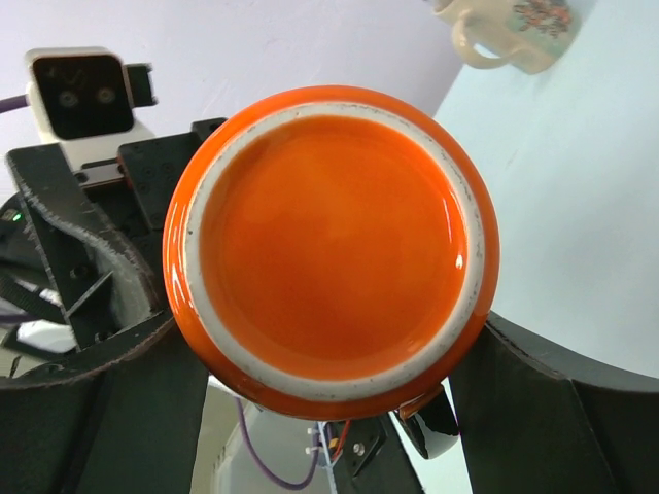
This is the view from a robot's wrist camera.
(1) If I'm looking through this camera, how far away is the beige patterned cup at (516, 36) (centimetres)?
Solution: Roughly 41.9 cm from the viewpoint.
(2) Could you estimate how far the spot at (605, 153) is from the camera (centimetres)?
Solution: It's roughly 33.8 cm from the lens.
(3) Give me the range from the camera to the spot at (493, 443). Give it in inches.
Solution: About 3.9 in from the camera.
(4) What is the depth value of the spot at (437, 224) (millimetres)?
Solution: I'd say 98 mm.
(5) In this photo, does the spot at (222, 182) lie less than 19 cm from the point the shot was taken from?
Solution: yep
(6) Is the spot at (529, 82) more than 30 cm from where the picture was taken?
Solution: yep
